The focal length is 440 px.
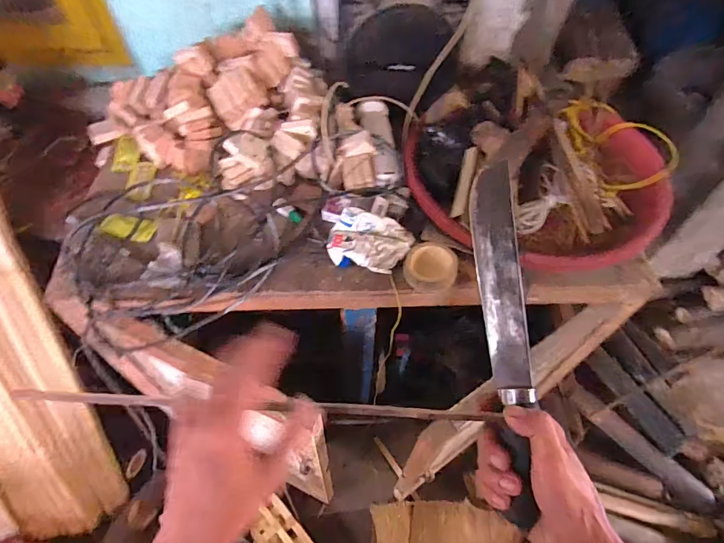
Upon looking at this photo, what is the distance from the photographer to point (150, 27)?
95.4 cm

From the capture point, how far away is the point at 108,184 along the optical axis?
808 millimetres

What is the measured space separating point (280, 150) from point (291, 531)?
0.97m

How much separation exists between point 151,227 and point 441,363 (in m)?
0.73

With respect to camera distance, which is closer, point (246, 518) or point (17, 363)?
point (246, 518)

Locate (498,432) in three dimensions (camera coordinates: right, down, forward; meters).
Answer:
(0.111, 0.131, 0.356)

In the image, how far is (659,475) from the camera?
3.973 feet

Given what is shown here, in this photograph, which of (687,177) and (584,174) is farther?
(687,177)

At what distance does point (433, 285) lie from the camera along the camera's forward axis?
0.70 m

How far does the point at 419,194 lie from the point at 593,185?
315mm

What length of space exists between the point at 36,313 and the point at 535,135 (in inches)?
39.74

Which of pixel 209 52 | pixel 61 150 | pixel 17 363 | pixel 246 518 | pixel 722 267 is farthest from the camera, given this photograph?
pixel 722 267

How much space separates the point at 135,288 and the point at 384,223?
1.349 feet

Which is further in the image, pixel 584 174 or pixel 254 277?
pixel 584 174

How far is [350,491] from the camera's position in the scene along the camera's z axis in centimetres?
123.3

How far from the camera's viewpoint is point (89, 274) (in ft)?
2.24

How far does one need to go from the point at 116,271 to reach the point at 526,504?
659mm

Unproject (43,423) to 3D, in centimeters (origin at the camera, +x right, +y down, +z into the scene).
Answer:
(-71.2, 33.9, 97.7)

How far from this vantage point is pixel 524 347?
0.37m

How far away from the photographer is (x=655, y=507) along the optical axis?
1223mm

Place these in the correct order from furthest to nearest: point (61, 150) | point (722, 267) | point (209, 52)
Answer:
1. point (722, 267)
2. point (61, 150)
3. point (209, 52)

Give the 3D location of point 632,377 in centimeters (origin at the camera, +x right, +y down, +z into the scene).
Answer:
(77.9, 30.4, 125.9)

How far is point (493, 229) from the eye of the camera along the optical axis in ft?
1.30
